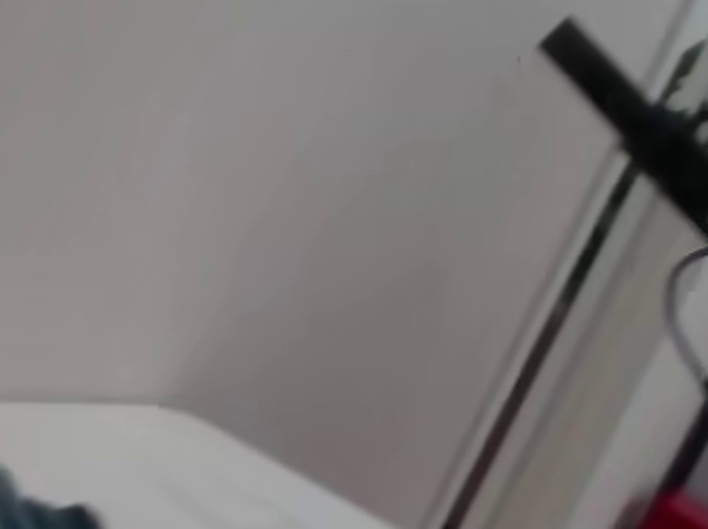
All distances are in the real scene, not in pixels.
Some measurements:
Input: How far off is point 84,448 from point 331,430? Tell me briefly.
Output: Estimated: 0.42 meters.
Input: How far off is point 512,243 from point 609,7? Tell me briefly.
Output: Estimated: 0.22 meters.
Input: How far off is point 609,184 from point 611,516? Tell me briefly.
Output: Estimated: 1.14 meters.
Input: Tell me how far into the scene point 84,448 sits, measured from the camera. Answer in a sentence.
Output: That's 0.69 meters.
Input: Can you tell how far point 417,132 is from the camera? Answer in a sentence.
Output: The depth is 0.98 meters.
